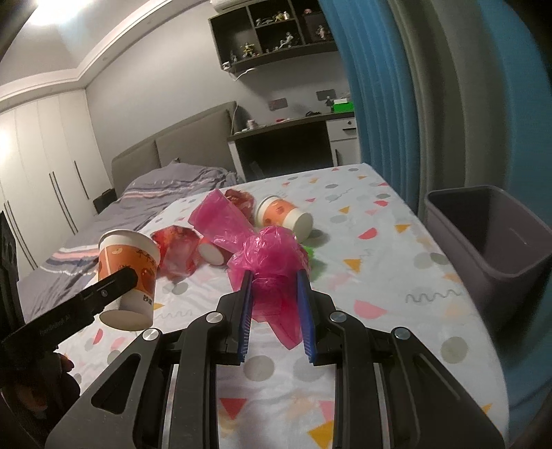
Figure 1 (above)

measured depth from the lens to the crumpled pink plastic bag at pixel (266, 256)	12 centimeters
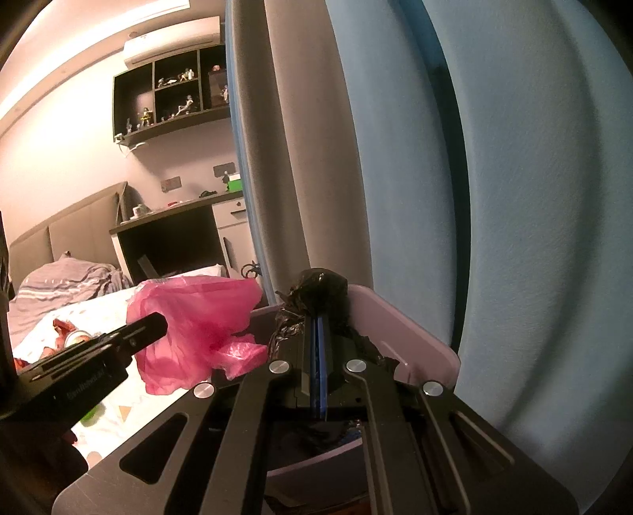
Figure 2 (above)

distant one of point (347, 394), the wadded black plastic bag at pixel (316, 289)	The wadded black plastic bag at pixel (316, 289)
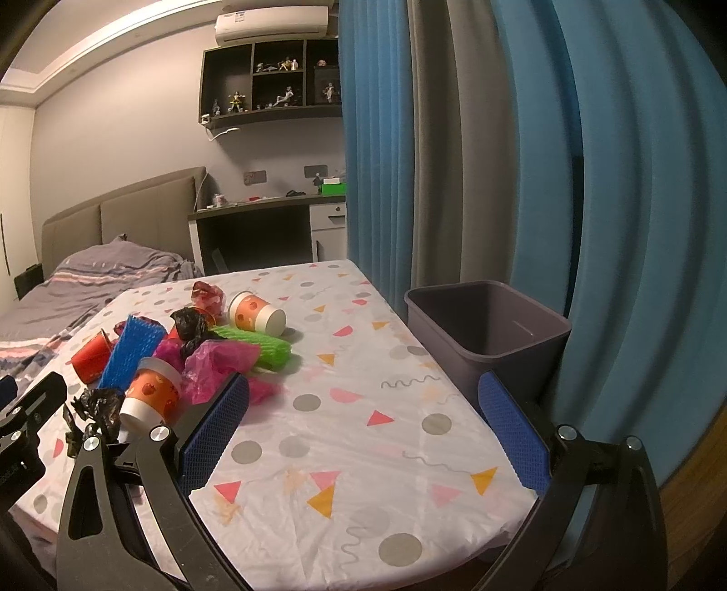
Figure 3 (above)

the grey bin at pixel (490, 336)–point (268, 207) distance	132 centimeters
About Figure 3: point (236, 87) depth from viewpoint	143 centimeters
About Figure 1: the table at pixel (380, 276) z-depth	24 centimeters
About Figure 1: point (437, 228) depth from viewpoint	26 centimeters
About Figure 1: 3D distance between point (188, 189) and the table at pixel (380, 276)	150 centimeters
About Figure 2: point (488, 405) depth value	13 centimeters
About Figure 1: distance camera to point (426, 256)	24 centimeters
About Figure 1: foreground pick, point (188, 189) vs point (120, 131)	Point (188, 189)
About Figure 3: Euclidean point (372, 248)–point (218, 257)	112 centimeters
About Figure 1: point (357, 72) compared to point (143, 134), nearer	Point (357, 72)
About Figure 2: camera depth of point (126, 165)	144 centimeters
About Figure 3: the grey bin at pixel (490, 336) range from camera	57 centimeters
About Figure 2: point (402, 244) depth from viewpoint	25 centimeters
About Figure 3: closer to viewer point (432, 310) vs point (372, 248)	Point (432, 310)
